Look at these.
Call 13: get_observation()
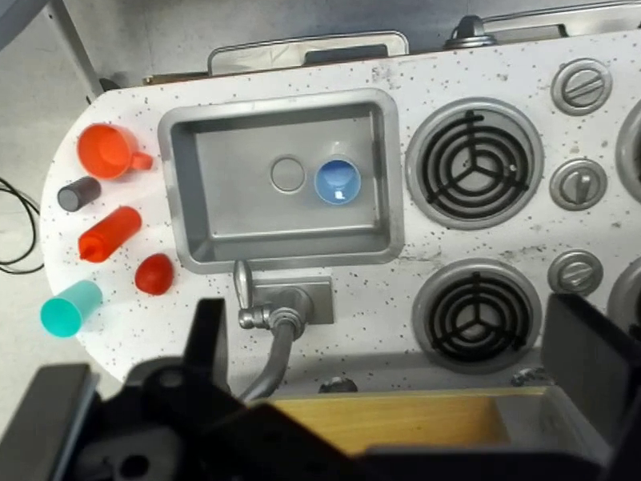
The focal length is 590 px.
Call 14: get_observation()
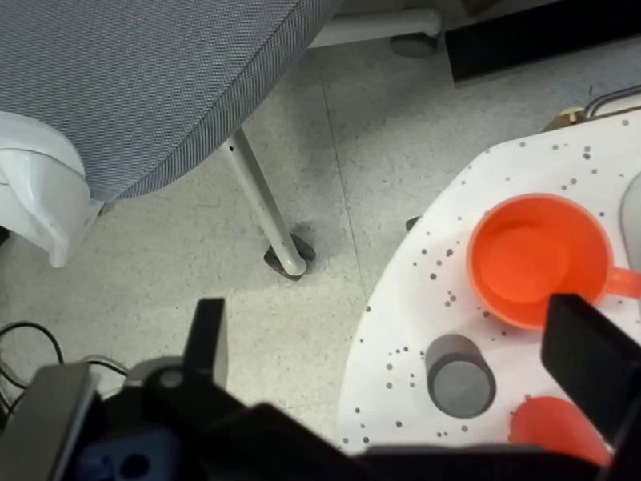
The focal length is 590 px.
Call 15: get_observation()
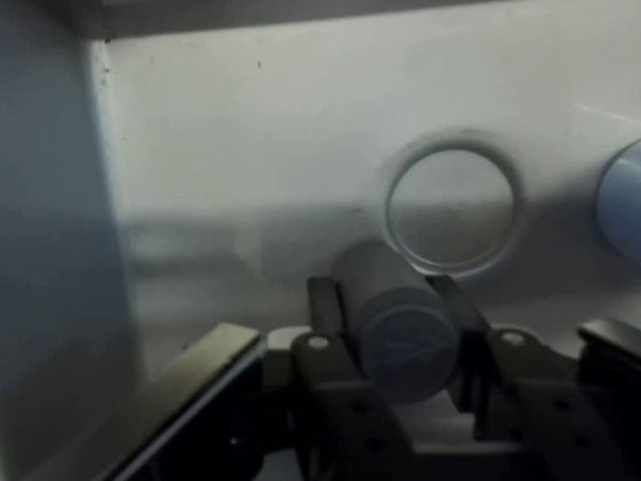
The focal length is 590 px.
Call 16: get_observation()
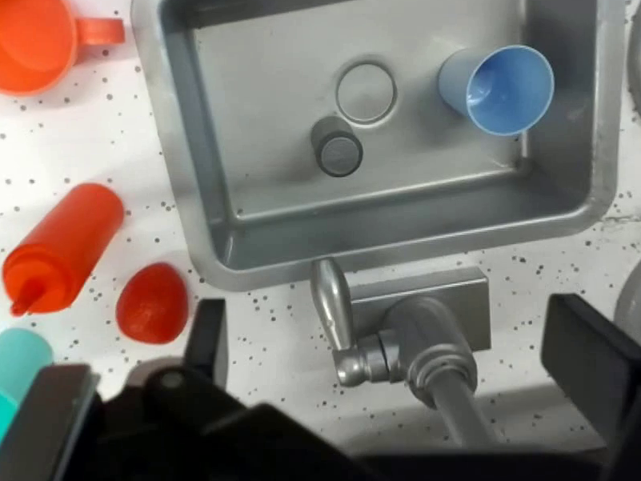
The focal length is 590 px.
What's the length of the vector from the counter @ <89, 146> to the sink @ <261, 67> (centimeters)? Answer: 10.9
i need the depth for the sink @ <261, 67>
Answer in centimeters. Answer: 34.6
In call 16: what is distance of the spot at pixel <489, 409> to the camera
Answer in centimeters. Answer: 39.0
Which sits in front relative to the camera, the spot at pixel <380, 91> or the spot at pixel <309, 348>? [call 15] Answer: spot at pixel <309, 348>
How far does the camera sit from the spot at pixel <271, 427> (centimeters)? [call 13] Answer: 9.2
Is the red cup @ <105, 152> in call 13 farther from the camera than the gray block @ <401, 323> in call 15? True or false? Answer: true
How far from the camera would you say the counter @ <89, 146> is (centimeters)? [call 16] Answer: 32.1
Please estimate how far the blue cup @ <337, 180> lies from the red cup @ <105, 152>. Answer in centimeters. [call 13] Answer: 24.0
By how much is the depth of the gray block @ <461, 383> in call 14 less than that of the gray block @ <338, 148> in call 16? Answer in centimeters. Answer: 12.4
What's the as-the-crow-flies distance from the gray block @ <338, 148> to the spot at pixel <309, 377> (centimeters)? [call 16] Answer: 14.5
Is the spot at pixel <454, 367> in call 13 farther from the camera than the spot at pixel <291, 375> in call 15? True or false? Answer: true
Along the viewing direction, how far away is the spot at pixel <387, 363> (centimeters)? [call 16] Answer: 30.9
